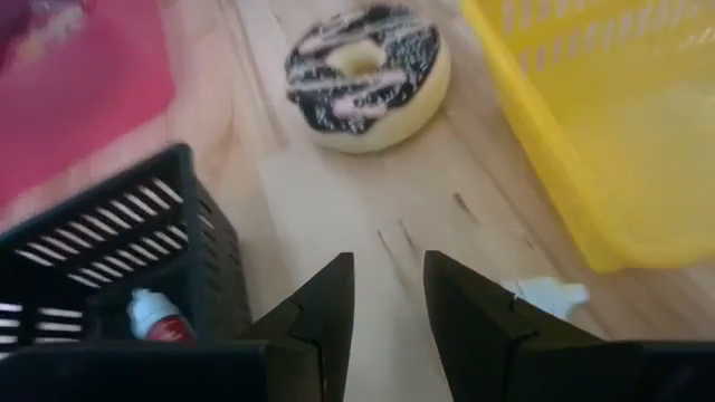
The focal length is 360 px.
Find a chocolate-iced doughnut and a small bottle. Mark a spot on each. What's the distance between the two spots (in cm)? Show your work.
Chocolate-iced doughnut: at (369, 59), depth ≈ 17.4 cm
Small bottle: at (160, 324), depth ≈ 14.7 cm
Offset across the image ≈ 14.7 cm
Depth offset = 17.4 - 14.7 = 2.7 cm
Distance = √(offset across the image² + depth offset²) = √(14.7² + 2.7²) = 14.9 cm
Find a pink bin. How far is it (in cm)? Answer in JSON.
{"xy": [95, 88], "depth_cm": 26.5}
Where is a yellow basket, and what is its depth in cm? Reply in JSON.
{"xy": [601, 63], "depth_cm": 16.0}
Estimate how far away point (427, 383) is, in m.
0.13
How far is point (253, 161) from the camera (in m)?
0.20
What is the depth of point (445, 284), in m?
0.09
